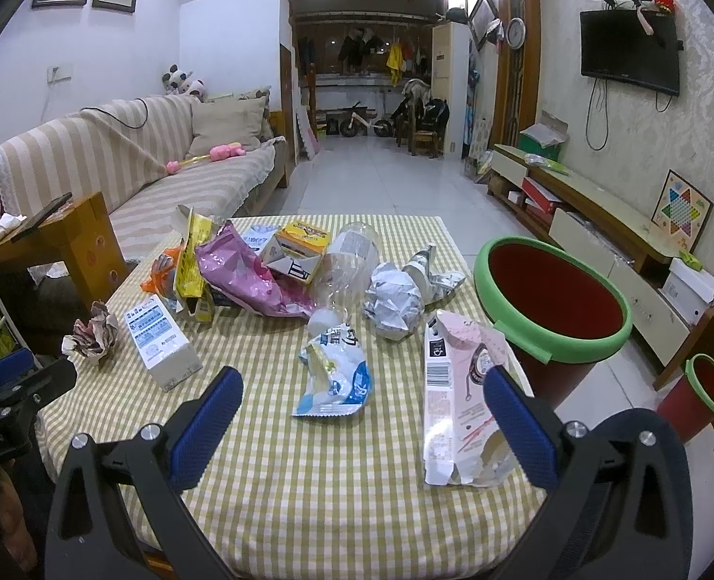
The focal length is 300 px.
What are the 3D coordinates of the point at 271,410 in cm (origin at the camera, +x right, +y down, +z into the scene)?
(-7.3, 10.3, 23.0)

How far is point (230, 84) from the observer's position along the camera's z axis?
1.656m

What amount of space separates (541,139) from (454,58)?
5.469 feet

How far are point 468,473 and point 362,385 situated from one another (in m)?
0.106

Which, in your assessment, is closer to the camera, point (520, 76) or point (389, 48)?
point (520, 76)

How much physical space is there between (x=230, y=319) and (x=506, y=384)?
30.2cm

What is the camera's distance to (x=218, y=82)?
1625 millimetres

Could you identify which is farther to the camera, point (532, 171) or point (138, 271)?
point (532, 171)

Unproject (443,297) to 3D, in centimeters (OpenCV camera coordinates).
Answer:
(10.6, 1.0, 35.1)

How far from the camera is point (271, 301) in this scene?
0.897ft

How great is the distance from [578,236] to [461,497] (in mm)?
1393

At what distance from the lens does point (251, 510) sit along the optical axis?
157mm

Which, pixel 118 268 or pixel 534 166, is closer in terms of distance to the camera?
pixel 118 268

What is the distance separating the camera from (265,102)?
5.174ft

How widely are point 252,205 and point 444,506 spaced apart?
1.215 metres

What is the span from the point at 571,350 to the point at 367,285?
24.2 centimetres

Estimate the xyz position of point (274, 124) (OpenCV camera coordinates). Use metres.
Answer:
(-0.596, -1.186, 1.820)

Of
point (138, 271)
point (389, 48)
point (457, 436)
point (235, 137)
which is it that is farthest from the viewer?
point (389, 48)

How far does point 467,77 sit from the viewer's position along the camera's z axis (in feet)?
8.022

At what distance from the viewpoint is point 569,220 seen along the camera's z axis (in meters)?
1.143

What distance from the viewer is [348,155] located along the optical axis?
9.780 ft

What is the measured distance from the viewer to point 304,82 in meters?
3.046

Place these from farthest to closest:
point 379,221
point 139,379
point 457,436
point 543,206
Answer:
point 543,206, point 379,221, point 139,379, point 457,436
